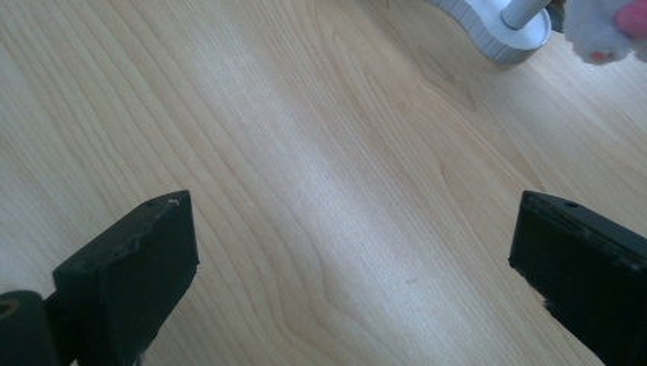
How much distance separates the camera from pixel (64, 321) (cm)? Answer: Maybe 6 cm.
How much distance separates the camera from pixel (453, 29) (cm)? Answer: Maybe 25 cm.
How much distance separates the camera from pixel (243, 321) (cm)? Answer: Maybe 17 cm.
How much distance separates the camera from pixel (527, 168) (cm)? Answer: Maybe 23 cm.
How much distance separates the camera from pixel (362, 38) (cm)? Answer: Maybe 23 cm.
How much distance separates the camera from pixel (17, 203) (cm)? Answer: Maybe 17 cm.
